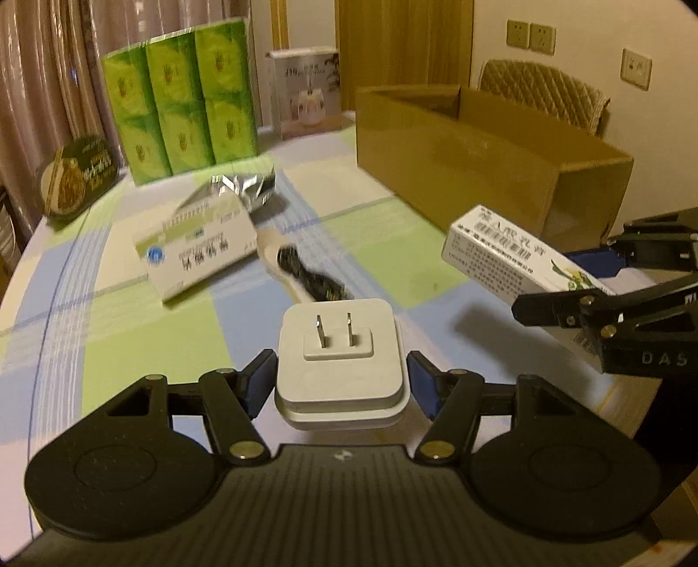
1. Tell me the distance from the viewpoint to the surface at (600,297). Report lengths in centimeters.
10.7 centimeters
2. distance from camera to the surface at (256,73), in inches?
48.5 inches
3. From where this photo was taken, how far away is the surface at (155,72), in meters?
0.382 meters
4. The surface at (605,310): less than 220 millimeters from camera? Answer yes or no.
Yes
